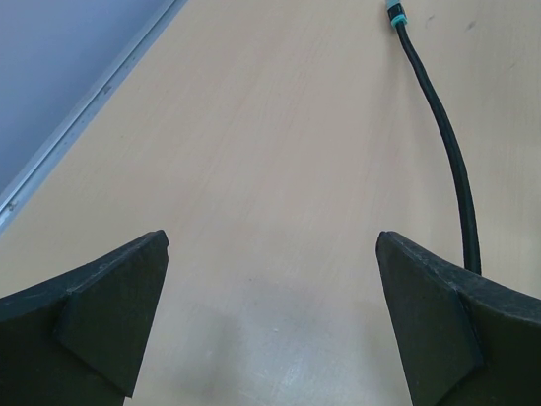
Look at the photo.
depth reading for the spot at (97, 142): 278 millimetres
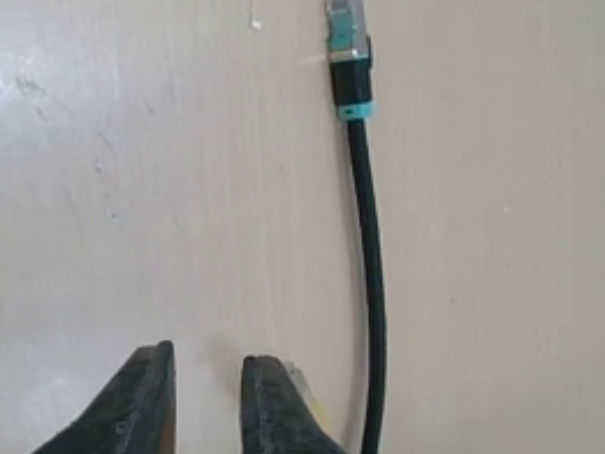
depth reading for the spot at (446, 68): 371 millimetres
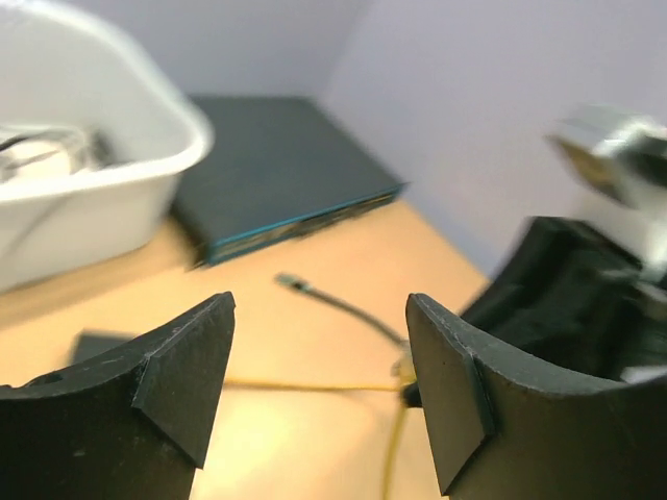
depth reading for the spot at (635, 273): 174 millimetres
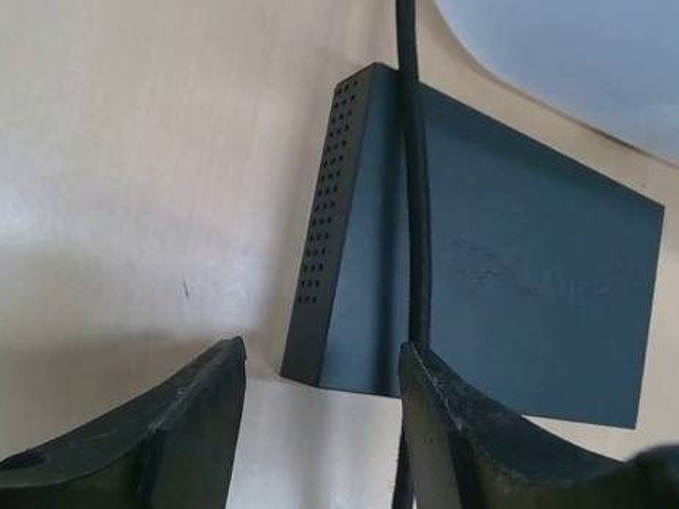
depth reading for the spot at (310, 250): 179 millimetres
